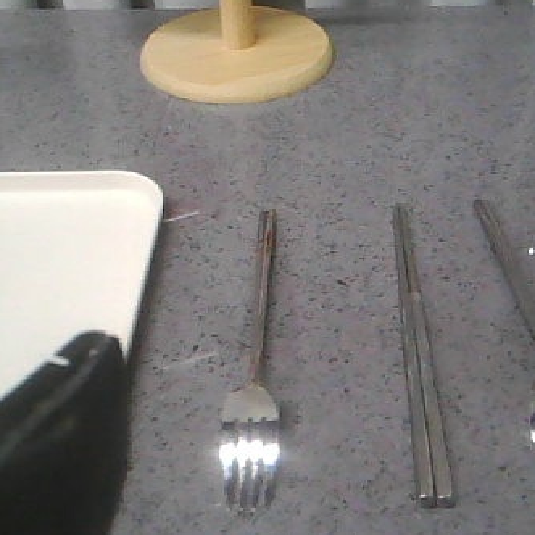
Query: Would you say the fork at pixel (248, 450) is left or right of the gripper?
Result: left
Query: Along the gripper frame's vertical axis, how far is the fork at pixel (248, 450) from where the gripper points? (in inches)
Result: down 6.1 inches
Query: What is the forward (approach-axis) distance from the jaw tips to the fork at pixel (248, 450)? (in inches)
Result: about 6.7 inches
